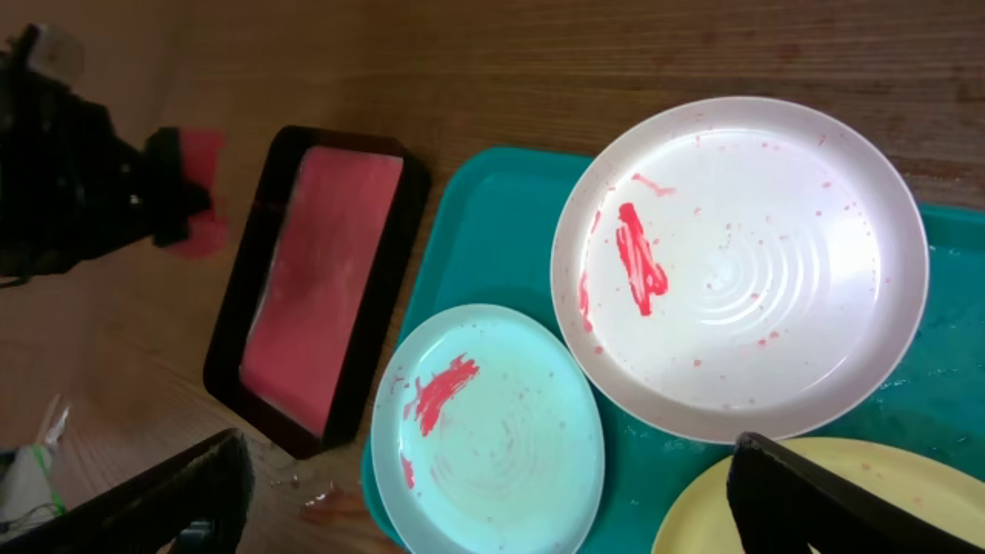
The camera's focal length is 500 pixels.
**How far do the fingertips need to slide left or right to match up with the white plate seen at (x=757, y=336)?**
From here, 14.5 cm right.

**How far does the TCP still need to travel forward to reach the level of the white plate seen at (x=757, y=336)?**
That'd be 16.1 cm.

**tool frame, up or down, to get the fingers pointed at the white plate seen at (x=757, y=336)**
You'd move down.

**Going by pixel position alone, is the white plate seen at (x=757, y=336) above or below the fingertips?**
In the shot, the white plate seen at (x=757, y=336) is above the fingertips.

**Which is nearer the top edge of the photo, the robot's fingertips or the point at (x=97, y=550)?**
The robot's fingertips are nearer the top of the photo than the point at (x=97, y=550).

